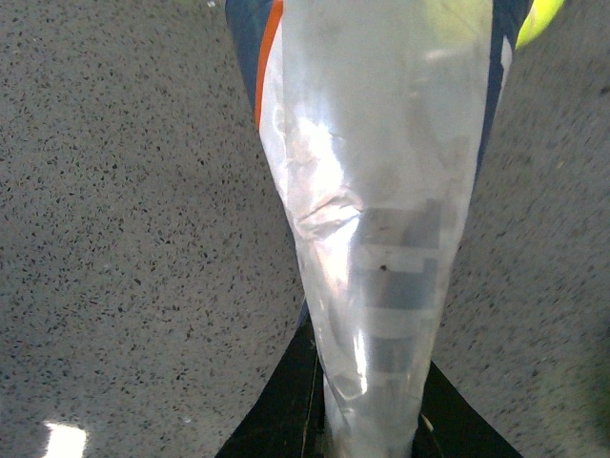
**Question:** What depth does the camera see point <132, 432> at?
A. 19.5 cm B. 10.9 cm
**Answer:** A. 19.5 cm

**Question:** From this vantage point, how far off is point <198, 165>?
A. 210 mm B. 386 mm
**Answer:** A. 210 mm

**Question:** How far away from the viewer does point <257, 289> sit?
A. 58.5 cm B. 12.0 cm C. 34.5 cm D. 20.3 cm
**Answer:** D. 20.3 cm

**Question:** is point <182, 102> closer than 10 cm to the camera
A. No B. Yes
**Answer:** A. No

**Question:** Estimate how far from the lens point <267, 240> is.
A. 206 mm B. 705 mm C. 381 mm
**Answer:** A. 206 mm

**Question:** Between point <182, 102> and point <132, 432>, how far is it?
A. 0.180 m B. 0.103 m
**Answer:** A. 0.180 m

